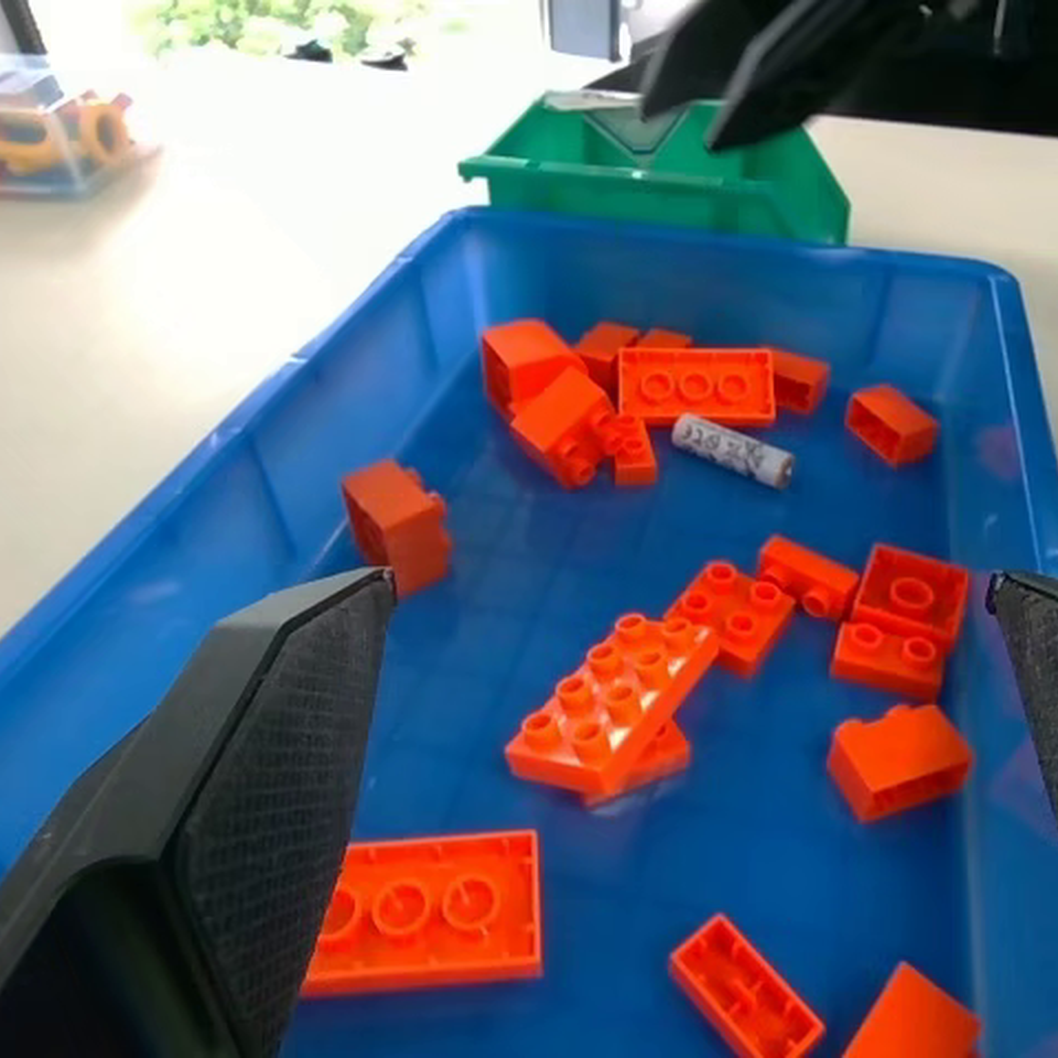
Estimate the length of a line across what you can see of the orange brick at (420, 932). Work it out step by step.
True size ≈ 3.0 cm
Edges: (414, 841), (425, 986)
Size in pixels = √((425 − 414)² + (986 − 841)²) = 145 px
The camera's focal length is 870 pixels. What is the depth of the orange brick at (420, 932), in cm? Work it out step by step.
Distance = focal length × true size ÷ size in pixels = 870 × 3.0 ÷ 145 = 18.0 cm
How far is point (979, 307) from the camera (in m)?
0.326
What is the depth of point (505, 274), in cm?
37.0
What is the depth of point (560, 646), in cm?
25.6
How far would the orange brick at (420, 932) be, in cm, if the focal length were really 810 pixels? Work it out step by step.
Distance = focal length × true size ÷ size in pixels = 810 × 3.0 ÷ 145 = 16.8 cm
